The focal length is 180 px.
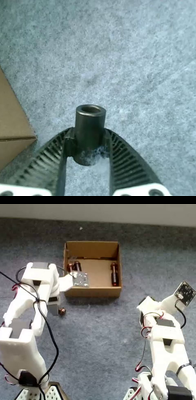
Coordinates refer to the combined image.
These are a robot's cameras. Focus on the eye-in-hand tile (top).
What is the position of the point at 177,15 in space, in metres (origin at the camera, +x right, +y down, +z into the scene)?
(0.064, -0.067, 0.150)

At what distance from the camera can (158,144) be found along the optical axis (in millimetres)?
141

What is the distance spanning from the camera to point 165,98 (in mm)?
144

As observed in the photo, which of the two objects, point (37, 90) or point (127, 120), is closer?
point (127, 120)

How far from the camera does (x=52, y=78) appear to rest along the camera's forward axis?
18.9 cm

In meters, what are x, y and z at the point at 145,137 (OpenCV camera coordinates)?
(0.038, 0.031, 0.146)

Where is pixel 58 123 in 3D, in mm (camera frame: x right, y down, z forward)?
(-38, 25, 178)

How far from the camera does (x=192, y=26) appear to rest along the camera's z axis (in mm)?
145

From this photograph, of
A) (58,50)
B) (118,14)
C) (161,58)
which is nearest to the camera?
(161,58)

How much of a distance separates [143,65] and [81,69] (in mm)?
59

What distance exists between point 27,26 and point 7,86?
0.237 ft

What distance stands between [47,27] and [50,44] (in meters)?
0.021

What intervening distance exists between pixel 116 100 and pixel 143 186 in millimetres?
90

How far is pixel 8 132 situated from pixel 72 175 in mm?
66

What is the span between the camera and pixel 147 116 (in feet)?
0.484

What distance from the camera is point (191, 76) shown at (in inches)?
5.50

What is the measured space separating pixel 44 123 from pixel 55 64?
6.1 centimetres

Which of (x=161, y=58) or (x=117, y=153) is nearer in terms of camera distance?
(x=117, y=153)

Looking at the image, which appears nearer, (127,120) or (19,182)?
(19,182)

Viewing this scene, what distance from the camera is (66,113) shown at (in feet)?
0.579

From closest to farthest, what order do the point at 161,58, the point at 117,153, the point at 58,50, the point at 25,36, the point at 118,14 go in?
the point at 117,153 < the point at 161,58 < the point at 118,14 < the point at 58,50 < the point at 25,36

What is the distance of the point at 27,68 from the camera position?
0.205 meters

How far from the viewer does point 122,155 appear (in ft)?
0.321
